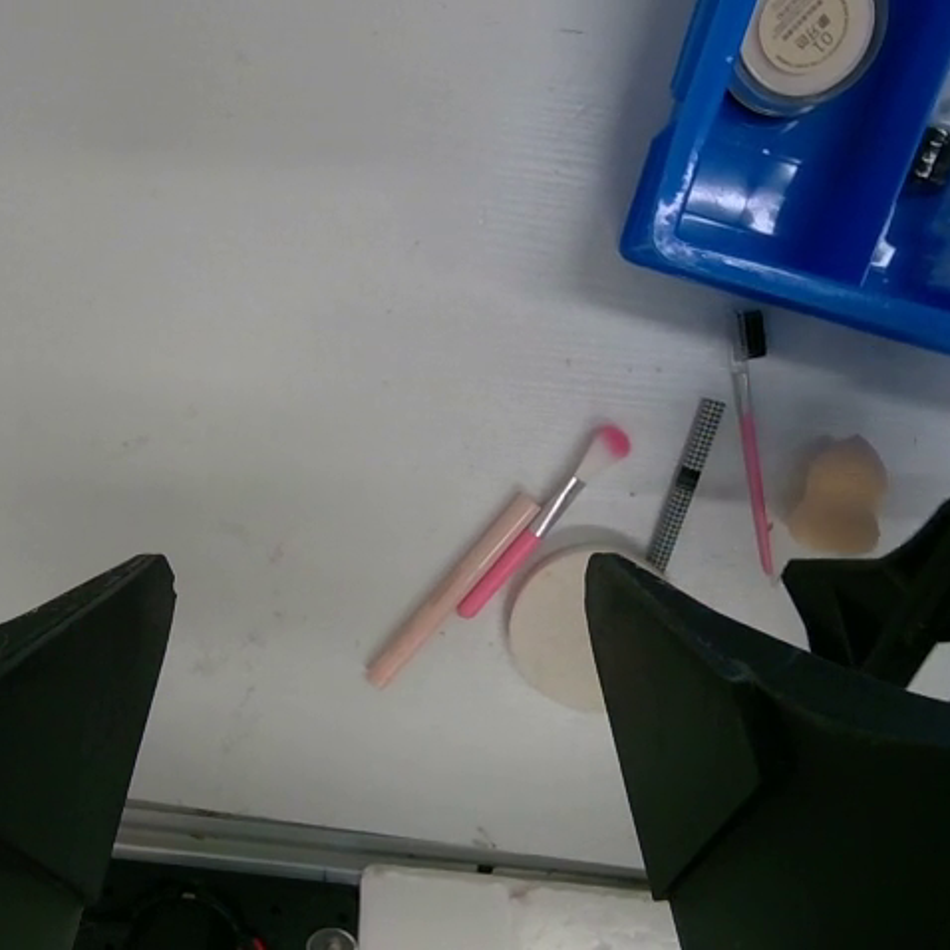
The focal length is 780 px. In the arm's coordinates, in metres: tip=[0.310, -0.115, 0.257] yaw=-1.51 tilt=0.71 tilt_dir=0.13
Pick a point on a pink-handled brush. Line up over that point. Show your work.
Pink-handled brush: pixel (611, 444)
Going straight down, the gripper lands at: (421, 428)
Gap right in the image ≈ 0.094 m
Gap up in the image ≈ -0.008 m
Image right, in the arm's axes = (cos(yaw), sin(yaw)) = (cos(-1.51), sin(-1.51)) = (0.061, -0.998)
Image up, in the arm's axes = (-sin(yaw), cos(yaw)) = (0.998, 0.061)
Move = gap right × image right + gap up × image up = 0.094 × (0.061, -0.998) + (-0.008) × (0.998, 0.061) = (-0.002, -0.094) m
New position = tip + move = (0.310, -0.115) + (-0.002, -0.094) = (0.308, -0.209) m
Distance to move = √((-0.002)² + (-0.094)²) = 0.094 m
Lined up before the move (within 0.02 m)? 0.094 ≥ 0.02, so no
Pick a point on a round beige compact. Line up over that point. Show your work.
Round beige compact: pixel (549, 642)
Going straight down, the gripper lands at: (421, 428)
Gap right in the image ≈ 0.067 m
Gap up in the image ≈ -0.113 m
Image right, in the arm's axes = (cos(yaw), sin(yaw)) = (cos(-1.51), sin(-1.51)) = (0.061, -0.998)
Image up, in the arm's axes = (-sin(yaw), cos(yaw)) = (0.998, 0.061)
Move = gap right × image right + gap up × image up = 0.067 × (0.061, -0.998) + (-0.113) × (0.998, 0.061) = (-0.109, -0.074) m
New position = tip + move = (0.310, -0.115) + (-0.109, -0.074) = (0.201, -0.189) m
Distance to move = √((-0.109)² + (-0.074)²) = 0.132 m
Lined up before the move (within 0.02 m)? 0.132 ≥ 0.02, so no
